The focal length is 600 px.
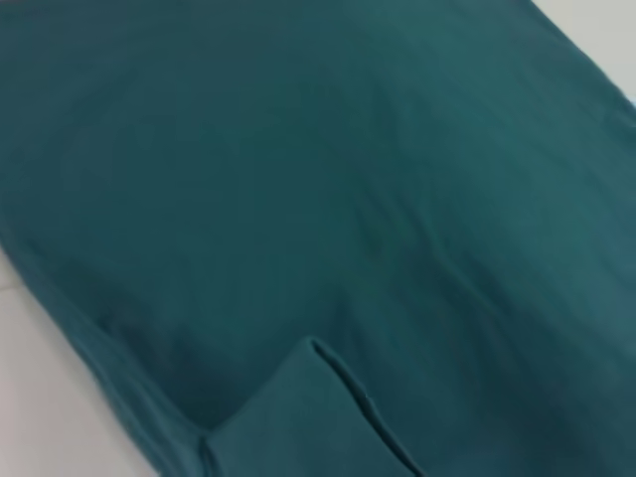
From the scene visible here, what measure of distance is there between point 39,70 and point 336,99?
0.677 feet

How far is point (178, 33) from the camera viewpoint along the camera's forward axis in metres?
0.46

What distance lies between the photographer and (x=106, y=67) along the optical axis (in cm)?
42.7

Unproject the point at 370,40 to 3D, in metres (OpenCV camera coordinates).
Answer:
(0.048, -0.166, 0.498)

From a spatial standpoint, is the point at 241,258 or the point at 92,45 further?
the point at 92,45

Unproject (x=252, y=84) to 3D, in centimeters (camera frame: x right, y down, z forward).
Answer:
(-4.2, -11.5, 44.2)

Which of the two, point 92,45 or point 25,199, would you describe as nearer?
point 25,199

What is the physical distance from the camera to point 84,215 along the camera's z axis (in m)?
0.35

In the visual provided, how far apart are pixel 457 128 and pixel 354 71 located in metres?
0.09

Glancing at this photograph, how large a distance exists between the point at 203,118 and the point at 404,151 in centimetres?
14.3

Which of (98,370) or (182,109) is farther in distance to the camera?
(182,109)

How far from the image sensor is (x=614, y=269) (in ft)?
1.31

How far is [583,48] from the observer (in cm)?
57.0

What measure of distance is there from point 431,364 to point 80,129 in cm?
26.1

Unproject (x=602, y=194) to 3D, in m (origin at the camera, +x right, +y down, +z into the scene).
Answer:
(0.211, -0.035, 0.442)

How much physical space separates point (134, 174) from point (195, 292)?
0.303ft

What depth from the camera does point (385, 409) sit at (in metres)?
0.32

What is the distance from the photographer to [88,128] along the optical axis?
391 millimetres

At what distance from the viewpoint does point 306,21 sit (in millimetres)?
496

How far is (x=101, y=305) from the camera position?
0.32 m

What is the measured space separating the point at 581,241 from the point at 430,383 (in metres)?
0.16
